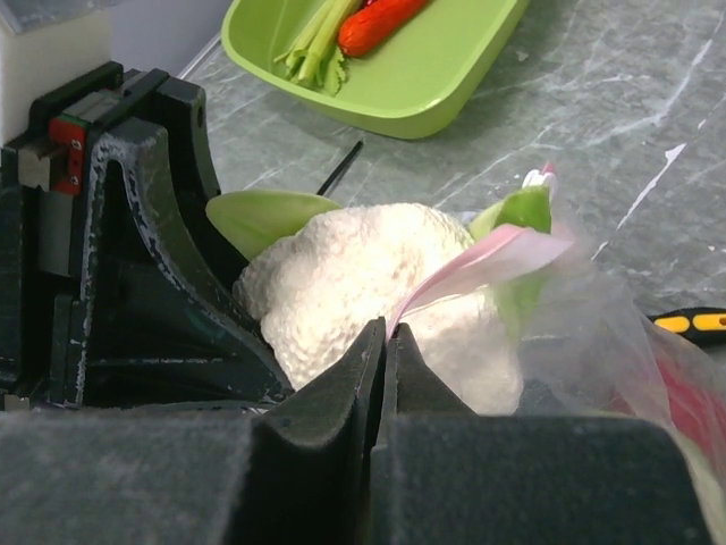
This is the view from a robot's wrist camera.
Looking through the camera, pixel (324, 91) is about 0.543m away.
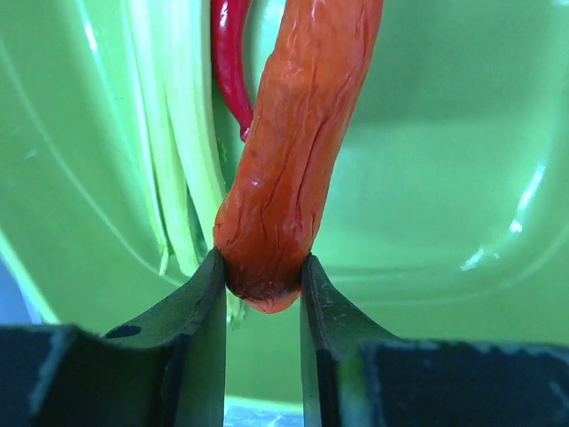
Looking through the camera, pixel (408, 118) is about 0.190m away.
